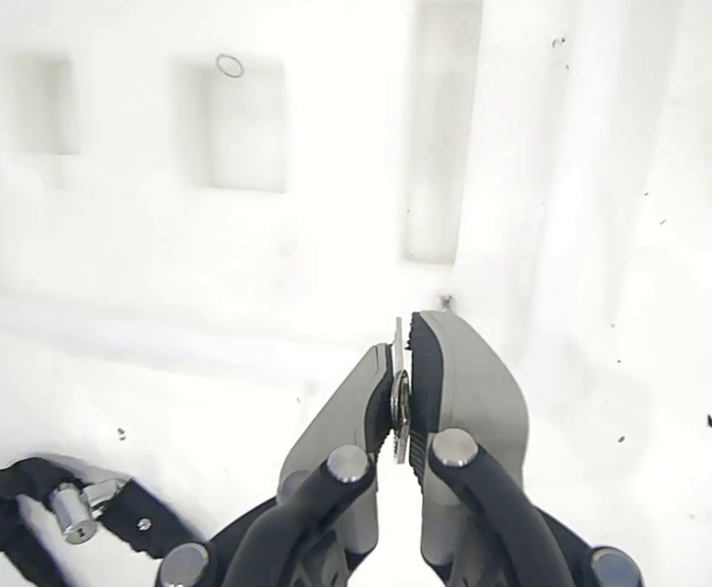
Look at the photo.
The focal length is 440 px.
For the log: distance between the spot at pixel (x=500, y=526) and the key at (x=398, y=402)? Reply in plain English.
Straight-line distance, the spot at pixel (x=500, y=526) to the key at (x=398, y=402): 2.0 inches.

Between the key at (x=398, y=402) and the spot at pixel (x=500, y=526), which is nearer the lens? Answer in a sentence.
When the spot at pixel (x=500, y=526) and the key at (x=398, y=402) are compared by distance to the camera, the closer is the spot at pixel (x=500, y=526).

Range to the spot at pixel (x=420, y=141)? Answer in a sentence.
The estimated depth of the spot at pixel (x=420, y=141) from the camera is 7.0 inches.

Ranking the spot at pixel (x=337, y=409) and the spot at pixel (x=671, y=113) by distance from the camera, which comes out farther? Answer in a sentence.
Measured from the camera, the farther of the spot at pixel (x=337, y=409) and the spot at pixel (x=671, y=113) is the spot at pixel (x=671, y=113).

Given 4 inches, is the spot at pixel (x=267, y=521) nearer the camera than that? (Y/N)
Y

